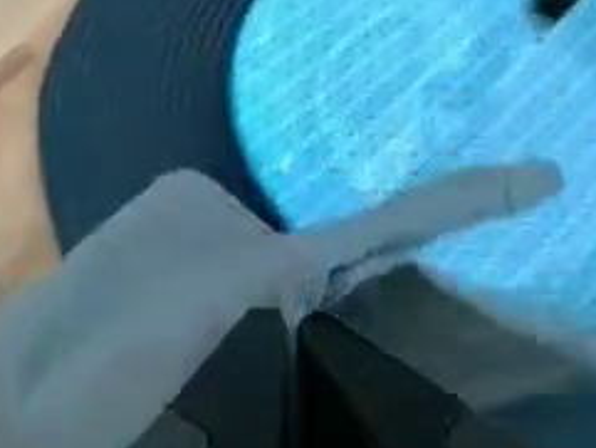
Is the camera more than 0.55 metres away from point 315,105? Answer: no
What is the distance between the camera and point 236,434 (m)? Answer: It's roughly 0.070 metres from the lens.
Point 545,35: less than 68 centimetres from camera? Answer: yes
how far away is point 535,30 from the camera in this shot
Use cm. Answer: About 38.2 centimetres.
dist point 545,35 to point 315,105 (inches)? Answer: Straight line: 4.8 inches.
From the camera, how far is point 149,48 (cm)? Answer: Somewhere near 35.7 centimetres.
